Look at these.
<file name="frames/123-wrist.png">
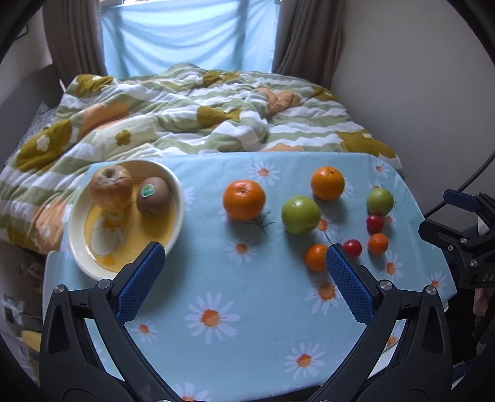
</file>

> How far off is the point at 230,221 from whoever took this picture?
26.8 centimeters
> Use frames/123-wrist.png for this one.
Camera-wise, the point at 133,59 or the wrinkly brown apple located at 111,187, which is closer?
the wrinkly brown apple located at 111,187
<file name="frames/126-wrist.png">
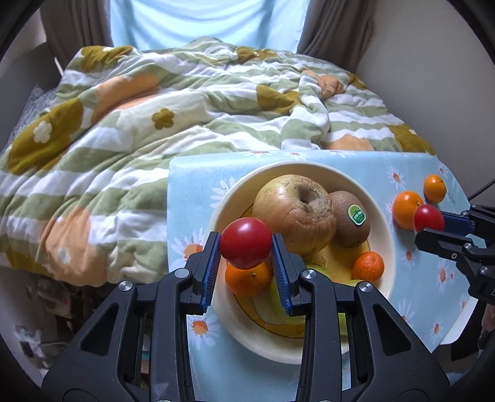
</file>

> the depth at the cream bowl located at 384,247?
16.5 centimeters
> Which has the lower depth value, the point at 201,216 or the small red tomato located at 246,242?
the small red tomato located at 246,242
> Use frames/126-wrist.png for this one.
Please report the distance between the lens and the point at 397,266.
18.0 centimeters
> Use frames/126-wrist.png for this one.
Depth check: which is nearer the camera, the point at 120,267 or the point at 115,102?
the point at 120,267
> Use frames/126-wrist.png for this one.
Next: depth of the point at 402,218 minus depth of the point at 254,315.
5.2 centimeters
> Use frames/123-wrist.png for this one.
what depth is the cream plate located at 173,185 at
25.8 centimeters
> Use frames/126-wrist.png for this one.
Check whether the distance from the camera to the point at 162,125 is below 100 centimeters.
yes
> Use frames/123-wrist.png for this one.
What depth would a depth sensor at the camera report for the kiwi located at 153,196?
23.1 centimeters
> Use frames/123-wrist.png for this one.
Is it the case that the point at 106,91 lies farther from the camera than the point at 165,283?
yes
